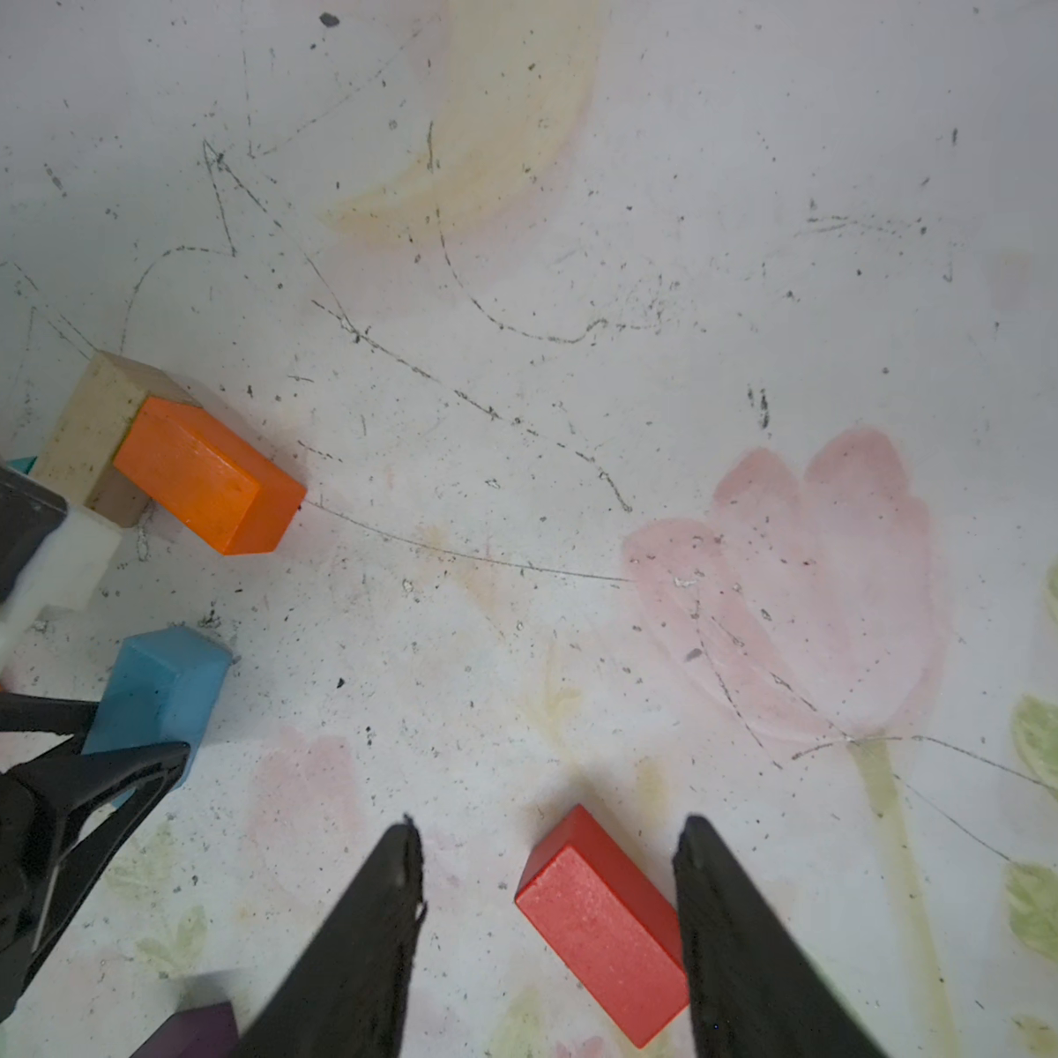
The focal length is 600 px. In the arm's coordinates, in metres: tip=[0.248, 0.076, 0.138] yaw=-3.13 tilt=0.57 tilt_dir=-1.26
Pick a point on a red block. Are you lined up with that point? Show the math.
Red block: pixel (587, 897)
Spot straight below the gripper: (608, 695)
Gap right in the picture ≈ -0.005 m
Gap up in the picture ≈ -0.055 m
Picture right, in the arm's axes = (cos(yaw), sin(yaw)) = (cos(-3.13), sin(-3.13)) = (-1.000, -0.012)
Picture up, in the arm's axes = (-sin(yaw), cos(yaw)) = (0.012, -1.000)
Move = gap right × picture right + gap up × picture up = -0.005 × (-1.000, -0.012) + (-0.055) × (0.012, -1.000) = (0.004, 0.055) m
New position = tip + move = (0.248, 0.076) + (0.004, 0.055) = (0.252, 0.131) m
Length of the move = √(0.004² + 0.055²) = 0.055 m
Lined up (within 0.02 m)? 0.055 ≥ 0.02, so no
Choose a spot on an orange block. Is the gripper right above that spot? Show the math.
Orange block: pixel (182, 457)
Spot straight below the gripper: (608, 695)
Gap right in the picture ≈ -0.156 m
Gap up in the picture ≈ 0.082 m
Picture right, in the arm's axes = (cos(yaw), sin(yaw)) = (cos(-3.13), sin(-3.13)) = (-1.000, -0.012)
Picture up, in the arm's axes = (-sin(yaw), cos(yaw)) = (0.012, -1.000)
Move = gap right × picture right + gap up × picture up = -0.156 × (-1.000, -0.012) + 0.082 × (0.012, -1.000) = (0.157, -0.080) m
New position = tip + move = (0.248, 0.076) + (0.157, -0.080) = (0.405, -0.004) m
Length of the move = √(0.157² + (-0.080)²) = 0.176 m
Lined up (within 0.02 m)? 0.176 ≥ 0.02, so no
